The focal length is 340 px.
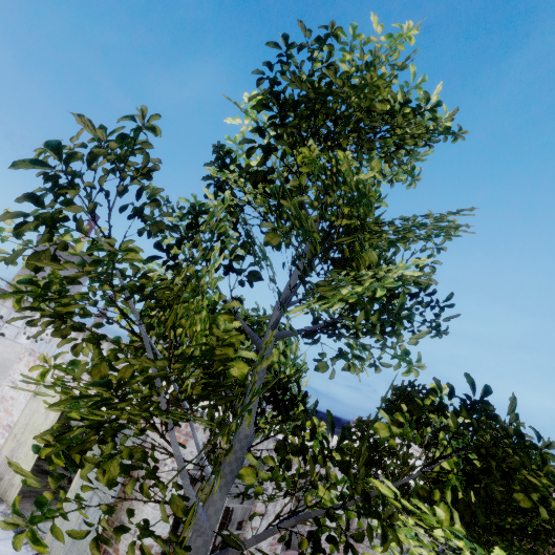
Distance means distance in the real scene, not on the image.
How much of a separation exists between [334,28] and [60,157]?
13.9 ft

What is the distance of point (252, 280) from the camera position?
5.18 meters

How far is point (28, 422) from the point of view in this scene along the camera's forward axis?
12.2 meters

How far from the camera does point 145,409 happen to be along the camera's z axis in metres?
2.52

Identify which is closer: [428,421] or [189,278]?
[189,278]

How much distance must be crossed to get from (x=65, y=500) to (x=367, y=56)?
612 cm

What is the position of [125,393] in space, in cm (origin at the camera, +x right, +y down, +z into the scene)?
(-103, 79, 218)

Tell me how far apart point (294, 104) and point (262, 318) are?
3270 mm

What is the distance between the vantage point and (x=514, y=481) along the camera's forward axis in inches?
103

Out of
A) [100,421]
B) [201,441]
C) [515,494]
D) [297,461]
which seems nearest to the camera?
[100,421]

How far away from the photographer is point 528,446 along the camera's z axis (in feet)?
8.52

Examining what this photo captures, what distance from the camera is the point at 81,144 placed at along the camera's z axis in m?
3.20

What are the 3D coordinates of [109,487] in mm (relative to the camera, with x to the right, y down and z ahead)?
(-1498, 1875, 2799)

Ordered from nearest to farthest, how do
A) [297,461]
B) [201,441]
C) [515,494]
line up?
[515,494] < [297,461] < [201,441]

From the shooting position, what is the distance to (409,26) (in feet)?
14.8

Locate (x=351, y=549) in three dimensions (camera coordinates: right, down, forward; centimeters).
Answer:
(61, 225, 263)

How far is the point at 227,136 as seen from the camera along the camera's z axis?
5.67 metres

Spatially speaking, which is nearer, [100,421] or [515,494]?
[100,421]

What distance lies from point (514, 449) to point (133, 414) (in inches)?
117

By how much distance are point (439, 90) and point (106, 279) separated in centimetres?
598

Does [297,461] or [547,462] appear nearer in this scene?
[547,462]

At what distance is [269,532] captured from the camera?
3458mm

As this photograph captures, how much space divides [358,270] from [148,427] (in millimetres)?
3087
